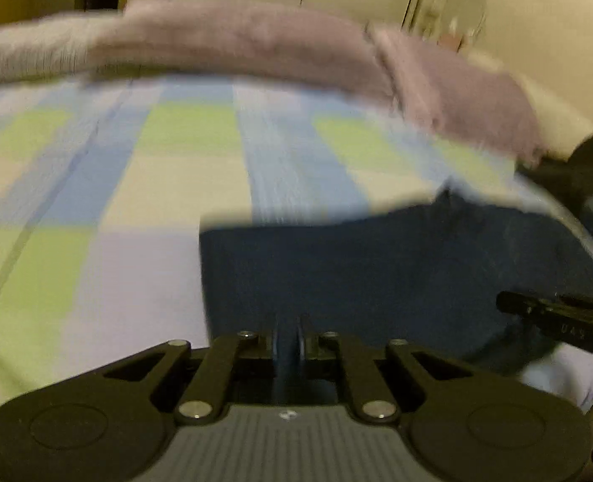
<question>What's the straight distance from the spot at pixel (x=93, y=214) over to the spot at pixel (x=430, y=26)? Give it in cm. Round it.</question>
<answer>244 cm or so.</answer>
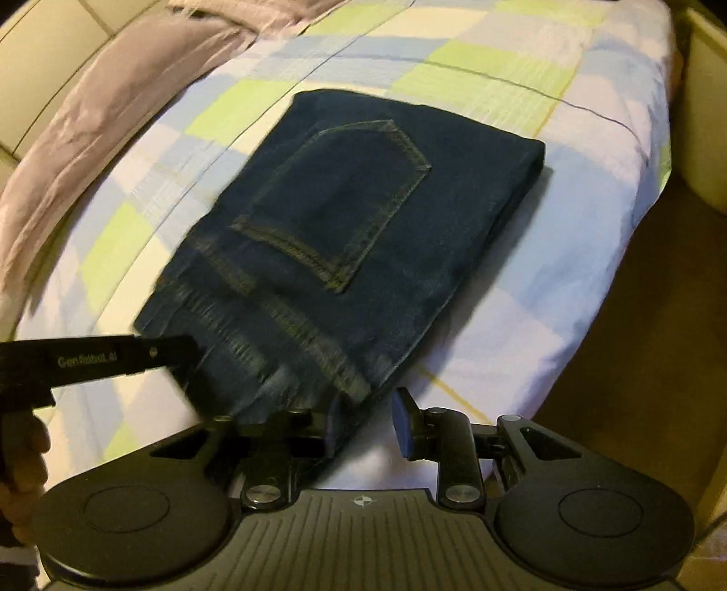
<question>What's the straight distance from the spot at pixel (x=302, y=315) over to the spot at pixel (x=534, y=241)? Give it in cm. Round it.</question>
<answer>17 cm or so.</answer>
